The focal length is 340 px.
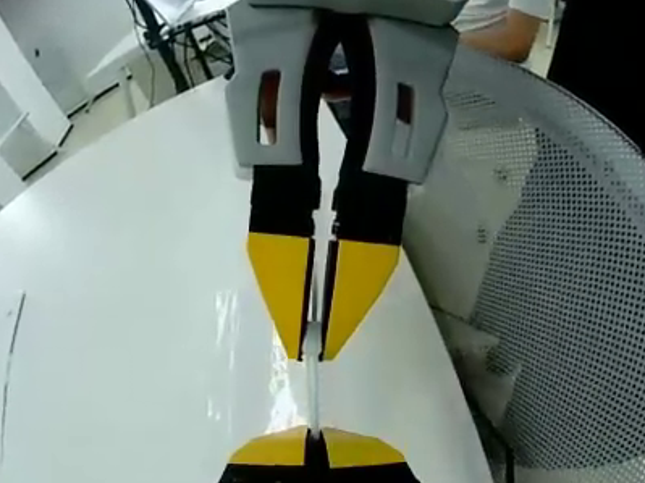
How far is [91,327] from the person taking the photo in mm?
341

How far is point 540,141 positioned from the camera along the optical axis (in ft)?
0.64

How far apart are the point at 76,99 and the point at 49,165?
4.302ft

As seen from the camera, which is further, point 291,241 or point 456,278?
point 456,278

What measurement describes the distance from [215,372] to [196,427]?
53mm

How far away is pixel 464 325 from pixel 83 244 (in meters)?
0.53

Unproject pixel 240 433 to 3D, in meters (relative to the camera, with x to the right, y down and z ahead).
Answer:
(-0.065, 0.152, 0.237)

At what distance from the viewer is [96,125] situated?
118.29 inches

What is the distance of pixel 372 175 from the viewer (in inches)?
5.08

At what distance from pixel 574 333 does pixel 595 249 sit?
5.7 cm

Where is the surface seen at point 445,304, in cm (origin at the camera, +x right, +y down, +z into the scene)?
(11.0, 5.4, 28.7)

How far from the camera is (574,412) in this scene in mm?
160

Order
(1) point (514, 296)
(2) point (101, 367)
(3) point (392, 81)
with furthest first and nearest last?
(2) point (101, 367) > (1) point (514, 296) > (3) point (392, 81)

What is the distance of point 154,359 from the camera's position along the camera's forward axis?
0.29m

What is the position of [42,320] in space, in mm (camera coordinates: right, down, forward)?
(-413, 108, 372)

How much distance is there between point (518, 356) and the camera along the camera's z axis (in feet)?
0.71

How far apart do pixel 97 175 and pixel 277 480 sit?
698 mm

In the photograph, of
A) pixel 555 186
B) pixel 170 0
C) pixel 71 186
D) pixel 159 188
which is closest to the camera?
pixel 555 186

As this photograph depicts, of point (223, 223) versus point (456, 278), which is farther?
point (223, 223)

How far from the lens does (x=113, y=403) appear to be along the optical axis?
0.27 meters

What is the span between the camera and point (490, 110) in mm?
227

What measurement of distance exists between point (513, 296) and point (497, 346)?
0.04 m

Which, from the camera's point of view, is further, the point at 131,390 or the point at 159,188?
the point at 159,188
